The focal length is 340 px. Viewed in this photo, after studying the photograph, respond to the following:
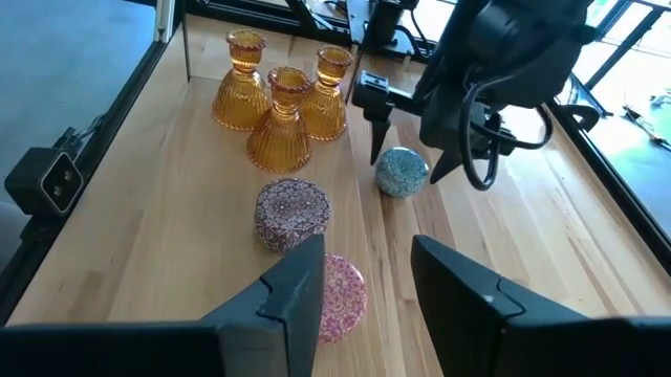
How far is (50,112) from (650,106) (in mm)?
4506

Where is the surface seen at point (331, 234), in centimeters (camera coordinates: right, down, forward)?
(-1.0, 4.3, 32.0)

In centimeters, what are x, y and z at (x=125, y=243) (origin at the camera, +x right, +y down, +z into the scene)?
(-20.1, 5.1, 31.2)

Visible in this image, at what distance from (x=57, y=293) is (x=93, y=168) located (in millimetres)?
139

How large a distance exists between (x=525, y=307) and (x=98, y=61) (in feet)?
7.53

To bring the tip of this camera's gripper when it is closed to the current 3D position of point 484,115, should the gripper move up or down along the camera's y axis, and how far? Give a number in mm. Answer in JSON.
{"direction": "up", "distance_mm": 85}

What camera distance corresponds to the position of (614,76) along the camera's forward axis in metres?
3.34

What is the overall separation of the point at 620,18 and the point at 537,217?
4.63 m

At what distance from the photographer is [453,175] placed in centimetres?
49.0

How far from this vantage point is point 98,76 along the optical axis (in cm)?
170.3

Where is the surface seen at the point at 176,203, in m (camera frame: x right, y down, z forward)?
(-0.147, 0.013, 0.301)

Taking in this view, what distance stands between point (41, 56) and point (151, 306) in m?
2.17

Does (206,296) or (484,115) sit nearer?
(206,296)

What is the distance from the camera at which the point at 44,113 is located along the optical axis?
1475 mm

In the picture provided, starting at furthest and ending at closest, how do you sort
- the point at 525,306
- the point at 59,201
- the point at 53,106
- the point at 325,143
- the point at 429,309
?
the point at 53,106 > the point at 325,143 > the point at 59,201 > the point at 429,309 > the point at 525,306

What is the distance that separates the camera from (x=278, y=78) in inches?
12.18

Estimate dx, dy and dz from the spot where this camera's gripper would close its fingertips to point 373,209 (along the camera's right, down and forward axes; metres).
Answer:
(0.028, 0.007, 0.303)

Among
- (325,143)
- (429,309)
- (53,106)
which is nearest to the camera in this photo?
(429,309)

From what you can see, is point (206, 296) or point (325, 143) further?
point (325, 143)

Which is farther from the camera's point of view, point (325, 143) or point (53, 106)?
point (53, 106)

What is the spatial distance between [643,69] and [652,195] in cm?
225.3

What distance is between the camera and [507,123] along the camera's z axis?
622mm

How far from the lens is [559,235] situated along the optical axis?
0.46 m

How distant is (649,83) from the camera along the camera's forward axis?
3454 mm

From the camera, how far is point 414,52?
0.69m

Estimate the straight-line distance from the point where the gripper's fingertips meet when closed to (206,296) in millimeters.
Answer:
197

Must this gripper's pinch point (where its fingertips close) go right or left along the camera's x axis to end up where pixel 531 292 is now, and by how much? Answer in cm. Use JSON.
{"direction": "right", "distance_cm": 2.8}
